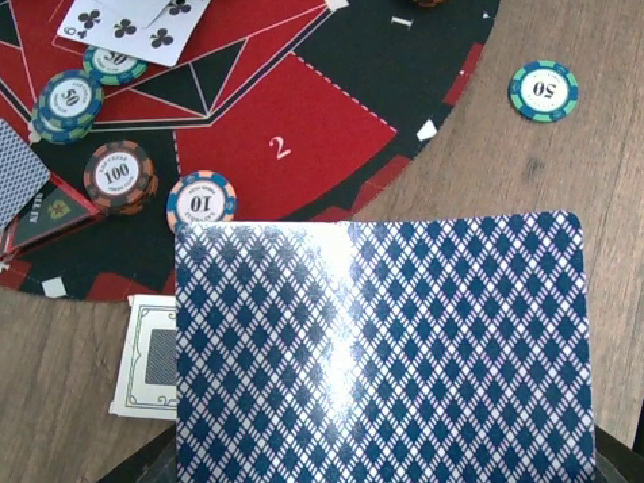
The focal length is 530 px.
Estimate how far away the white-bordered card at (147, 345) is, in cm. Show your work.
Real size: about 6.4 cm
Edges: (141, 418), (152, 296)
Apparent size = sqrt((152 - 141)^2 + (418 - 296)^2) = 122 px
Depth = focal length * real size / apparent size = 530 * 6.4 / 122 = 27.8 cm
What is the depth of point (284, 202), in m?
0.31
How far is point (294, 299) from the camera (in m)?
0.07
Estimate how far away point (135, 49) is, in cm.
33.3
